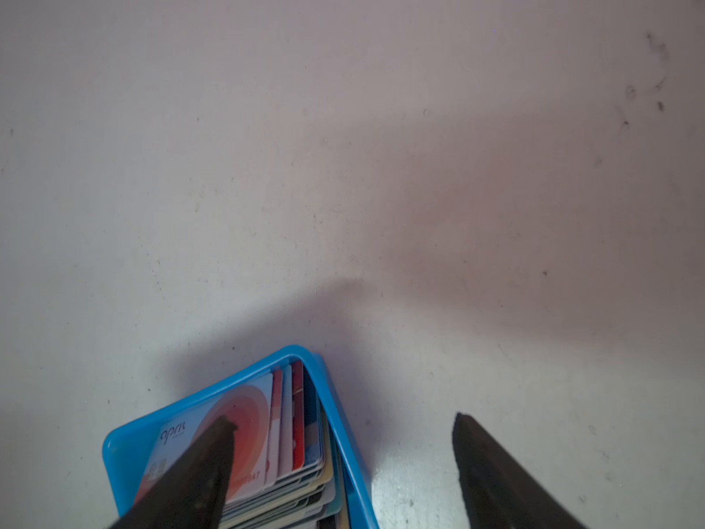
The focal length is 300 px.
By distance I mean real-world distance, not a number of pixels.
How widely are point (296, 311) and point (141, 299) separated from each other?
0.392 ft

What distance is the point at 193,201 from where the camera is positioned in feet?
0.675

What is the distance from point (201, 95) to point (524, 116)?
21.5cm

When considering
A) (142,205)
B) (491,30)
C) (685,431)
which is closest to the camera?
(685,431)

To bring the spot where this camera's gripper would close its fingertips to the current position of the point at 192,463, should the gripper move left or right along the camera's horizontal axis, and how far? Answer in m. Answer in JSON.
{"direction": "left", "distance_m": 0.034}

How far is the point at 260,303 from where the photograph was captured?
189 mm

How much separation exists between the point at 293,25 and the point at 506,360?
241 millimetres

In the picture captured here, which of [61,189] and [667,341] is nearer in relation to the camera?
[667,341]

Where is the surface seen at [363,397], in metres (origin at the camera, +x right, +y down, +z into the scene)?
(0.006, 0.071, 0.171)

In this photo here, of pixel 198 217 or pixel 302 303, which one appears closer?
pixel 302 303

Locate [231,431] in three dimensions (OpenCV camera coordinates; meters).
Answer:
(-0.038, 0.048, 0.090)

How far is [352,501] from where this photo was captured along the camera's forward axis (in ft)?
0.432

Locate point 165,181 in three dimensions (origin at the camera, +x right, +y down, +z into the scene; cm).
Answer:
(-13.9, -5.8, 21.2)

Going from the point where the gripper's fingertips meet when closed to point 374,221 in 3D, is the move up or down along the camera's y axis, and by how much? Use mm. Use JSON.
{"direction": "up", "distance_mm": 75}

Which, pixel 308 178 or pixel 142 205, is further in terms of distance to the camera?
pixel 142 205

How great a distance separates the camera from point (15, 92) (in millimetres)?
254

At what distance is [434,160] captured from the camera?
176 mm

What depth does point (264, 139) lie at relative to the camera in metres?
0.200

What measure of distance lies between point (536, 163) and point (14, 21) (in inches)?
18.19

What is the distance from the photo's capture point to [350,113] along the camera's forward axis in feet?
0.622

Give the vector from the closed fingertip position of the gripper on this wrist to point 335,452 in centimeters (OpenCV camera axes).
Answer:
(-0.3, 3.3, 4.4)

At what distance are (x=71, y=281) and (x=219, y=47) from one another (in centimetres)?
20.4

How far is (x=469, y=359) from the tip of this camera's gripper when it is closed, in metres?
0.096

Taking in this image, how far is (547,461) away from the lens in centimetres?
15.2

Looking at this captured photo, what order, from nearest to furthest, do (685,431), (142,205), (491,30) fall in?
(685,431), (491,30), (142,205)

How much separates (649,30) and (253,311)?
263 mm

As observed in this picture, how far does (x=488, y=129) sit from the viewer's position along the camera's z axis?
17.2 cm
